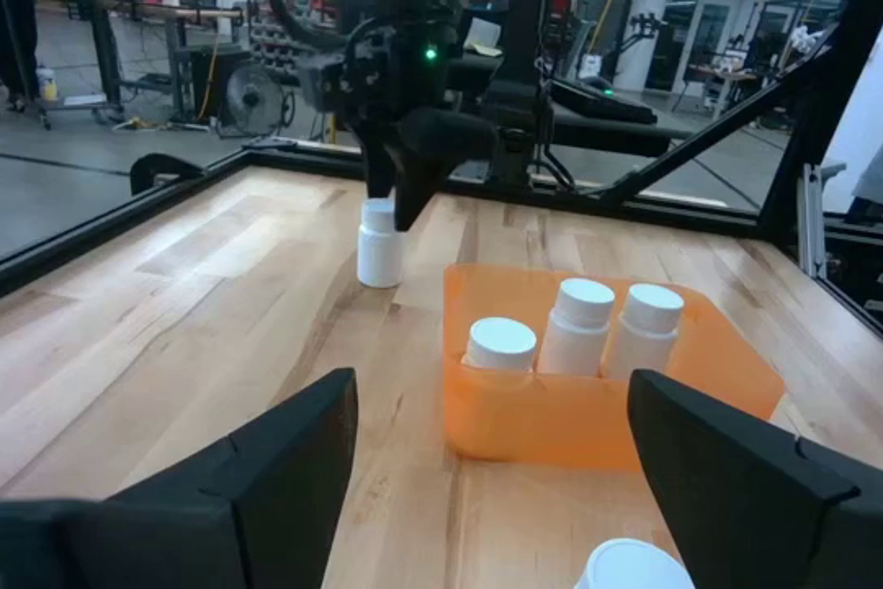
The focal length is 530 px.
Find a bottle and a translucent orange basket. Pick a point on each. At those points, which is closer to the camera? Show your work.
Bottle: at (579, 316), depth: about 33.5 cm
Translucent orange basket: at (520, 418), depth: about 28.5 cm
Depths: 28.5 < 33.5
Answer: translucent orange basket
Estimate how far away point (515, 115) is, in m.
0.659
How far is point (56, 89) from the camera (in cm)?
330.5
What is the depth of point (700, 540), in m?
0.082
